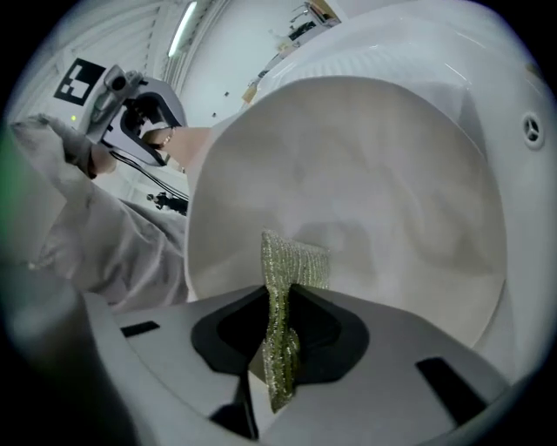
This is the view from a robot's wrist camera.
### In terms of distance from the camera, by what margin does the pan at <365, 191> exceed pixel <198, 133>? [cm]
2.9 cm

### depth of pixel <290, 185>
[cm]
15.1 cm

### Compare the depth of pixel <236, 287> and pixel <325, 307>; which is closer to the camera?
pixel <325, 307>

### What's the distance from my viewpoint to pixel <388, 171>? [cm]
12.8 cm

